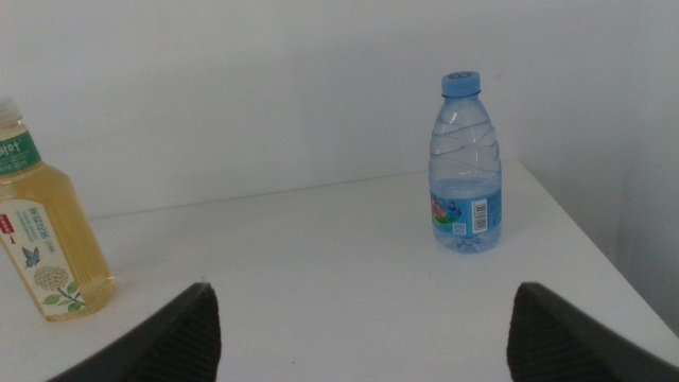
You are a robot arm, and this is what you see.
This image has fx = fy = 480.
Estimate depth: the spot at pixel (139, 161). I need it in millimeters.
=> 637 mm, roughly.
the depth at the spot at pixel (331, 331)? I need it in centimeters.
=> 38.8 cm or so.
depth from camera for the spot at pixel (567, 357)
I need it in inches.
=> 3.6 in.
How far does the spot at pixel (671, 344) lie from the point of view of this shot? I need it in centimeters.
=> The depth is 31.4 cm.
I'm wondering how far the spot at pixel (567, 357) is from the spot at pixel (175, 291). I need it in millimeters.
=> Straight line: 430 mm.
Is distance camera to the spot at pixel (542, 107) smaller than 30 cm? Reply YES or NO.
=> NO
